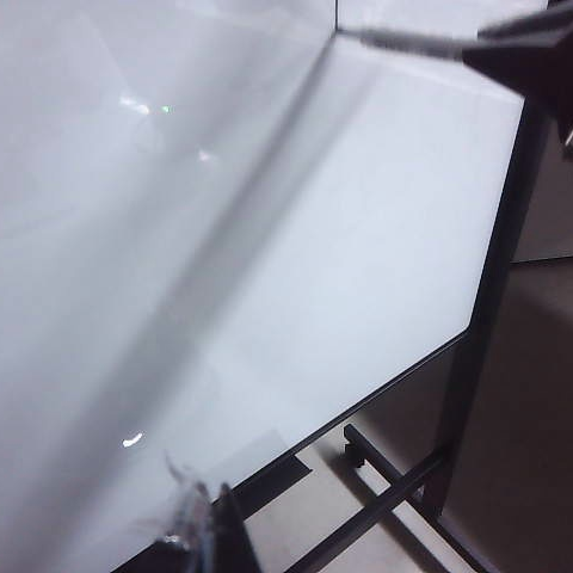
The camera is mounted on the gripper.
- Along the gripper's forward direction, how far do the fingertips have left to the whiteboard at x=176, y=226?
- Roughly 0.281 m ahead of the tips.
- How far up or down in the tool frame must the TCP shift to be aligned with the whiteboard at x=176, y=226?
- It's 0.064 m down.
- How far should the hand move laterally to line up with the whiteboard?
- Best guess: 0.053 m to the left.
